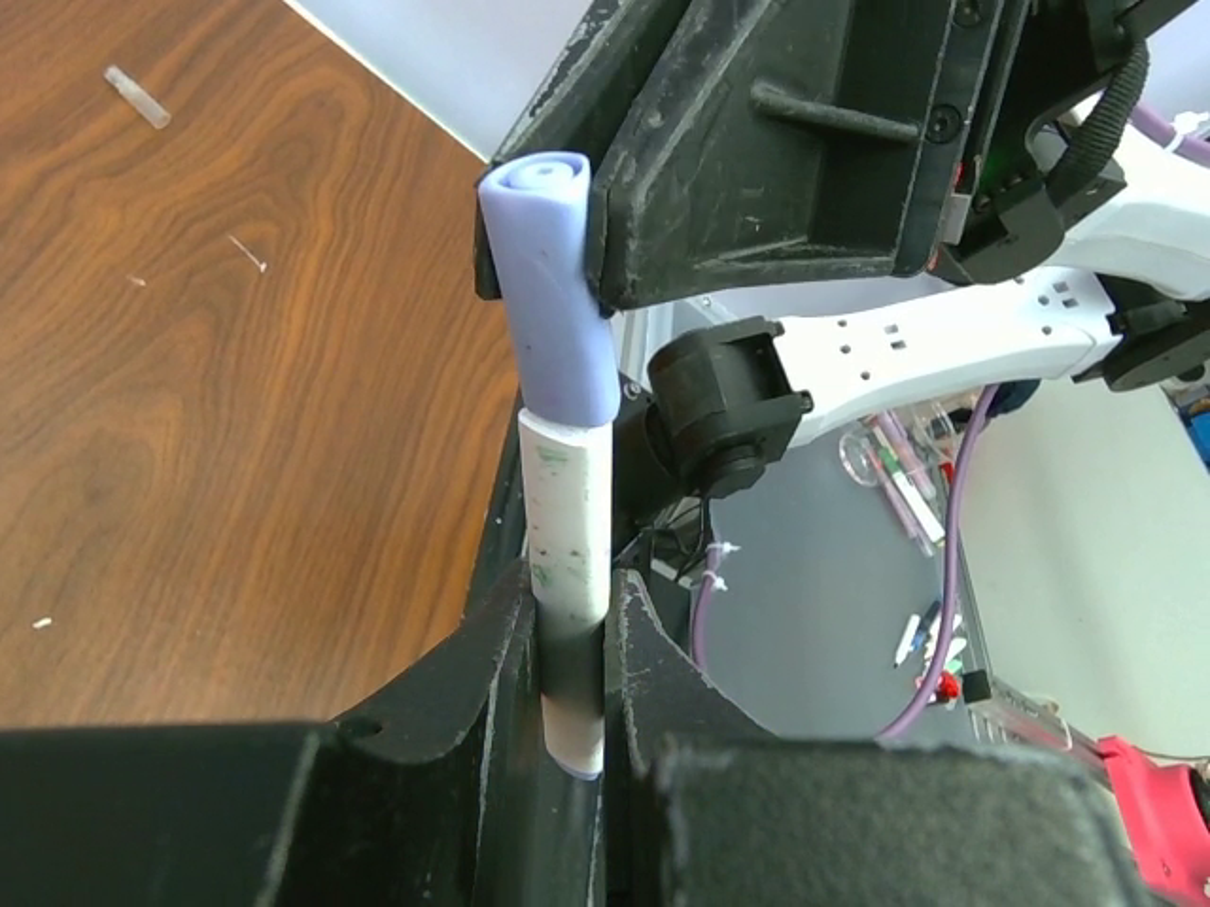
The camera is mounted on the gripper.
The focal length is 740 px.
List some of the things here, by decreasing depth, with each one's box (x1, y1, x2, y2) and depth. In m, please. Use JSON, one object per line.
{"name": "red plastic object", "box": [1098, 737, 1210, 907], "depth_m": 0.774}
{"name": "red plastic object", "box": [936, 671, 960, 703], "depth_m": 0.687}

